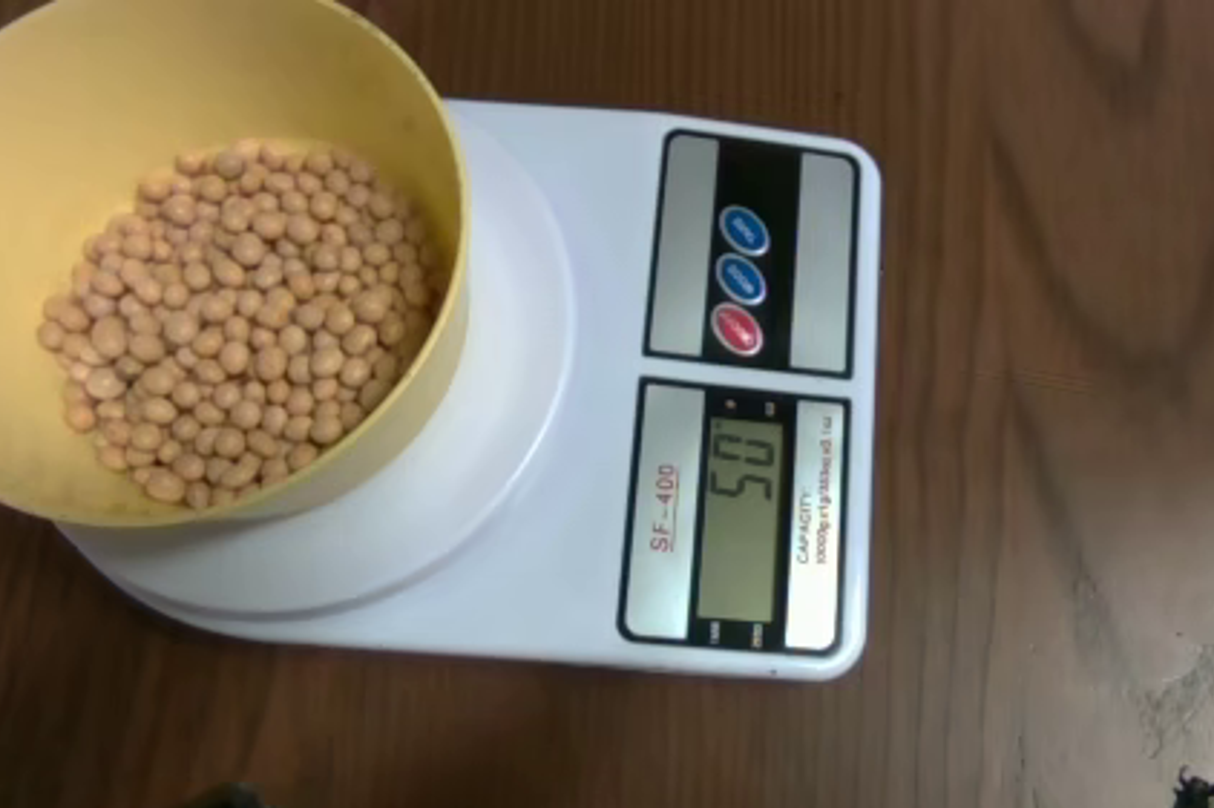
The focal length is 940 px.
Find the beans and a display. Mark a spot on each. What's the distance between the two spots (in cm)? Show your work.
Beans: at (237, 288), depth: about 21.8 cm
Display: at (740, 504), depth: about 23.9 cm
Offset across the image: about 12.9 cm
Depth offset = 23.9 - 21.8 = 2.1 cm
Total distance = sqrt(offset across the image^2 + depth offset^2) = sqrt(12.9^2 + 2.1^2) = 13.1 cm
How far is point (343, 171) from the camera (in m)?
0.226
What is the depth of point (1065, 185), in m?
0.280
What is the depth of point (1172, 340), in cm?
26.9
